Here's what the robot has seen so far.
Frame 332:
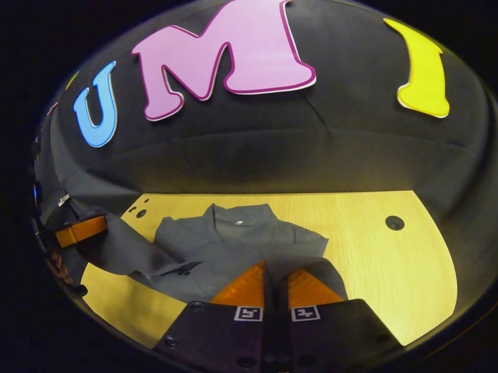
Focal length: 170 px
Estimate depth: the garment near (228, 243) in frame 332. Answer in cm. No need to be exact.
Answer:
35
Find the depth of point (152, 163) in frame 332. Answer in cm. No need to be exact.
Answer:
46
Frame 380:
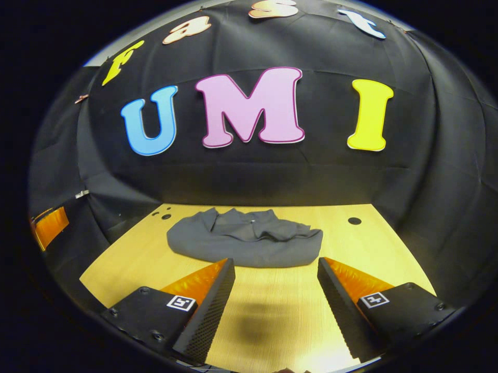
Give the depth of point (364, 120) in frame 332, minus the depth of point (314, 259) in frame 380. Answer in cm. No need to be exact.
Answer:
-14
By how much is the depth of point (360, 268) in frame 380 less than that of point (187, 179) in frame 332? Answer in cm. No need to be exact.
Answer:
19
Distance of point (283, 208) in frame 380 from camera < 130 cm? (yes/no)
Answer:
yes
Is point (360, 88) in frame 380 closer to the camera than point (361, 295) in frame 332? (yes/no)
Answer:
no
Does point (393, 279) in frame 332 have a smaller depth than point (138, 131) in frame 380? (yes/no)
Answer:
yes
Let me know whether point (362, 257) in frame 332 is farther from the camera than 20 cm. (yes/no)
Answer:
yes
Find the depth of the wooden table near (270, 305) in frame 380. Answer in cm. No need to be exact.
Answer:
28
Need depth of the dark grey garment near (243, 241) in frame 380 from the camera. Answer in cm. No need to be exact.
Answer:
51
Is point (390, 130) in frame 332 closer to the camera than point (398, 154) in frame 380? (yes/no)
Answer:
yes
